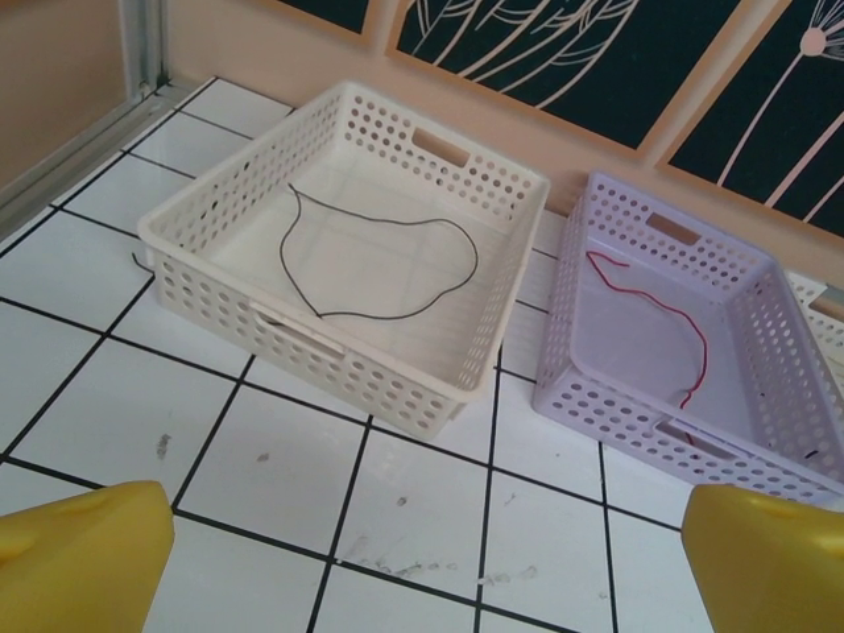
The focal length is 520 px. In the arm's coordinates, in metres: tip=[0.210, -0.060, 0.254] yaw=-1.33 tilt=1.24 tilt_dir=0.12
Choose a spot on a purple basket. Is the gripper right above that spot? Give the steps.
Purple basket: pixel (620, 409)
Going straight down, the gripper lands: below the picture
Offset right in the picture ≈ 0.234 m
Offset up in the picture ≈ 0.192 m
Picture right, in the arm's axes = (cos(yaw), sin(yaw)) = (cos(-1.33), sin(-1.33)) = (0.238, -0.971)
Picture up, in the arm's axes = (-sin(yaw), cos(yaw)) = (0.971, 0.238)
Move = offset right × picture right + offset up × picture up = 0.234 × (0.238, -0.971) + 0.192 × (0.971, 0.238) = (0.242, -0.182) m
New position = tip + move = (0.210, -0.060) + (0.242, -0.182) = (0.452, -0.242) m
Distance to move = √(0.242² + (-0.182)²) = 0.303 m
Lined up (within 0.02 m)? 0.303 ≥ 0.02, so no
